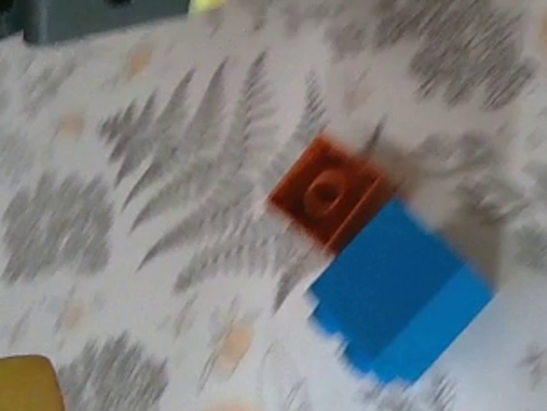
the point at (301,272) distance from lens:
252 mm.
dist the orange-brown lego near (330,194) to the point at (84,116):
160 mm.
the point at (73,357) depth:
290 mm.
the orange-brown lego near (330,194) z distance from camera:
236 mm.
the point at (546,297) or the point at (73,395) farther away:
The point at (73,395).
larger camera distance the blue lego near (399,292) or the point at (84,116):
The point at (84,116).
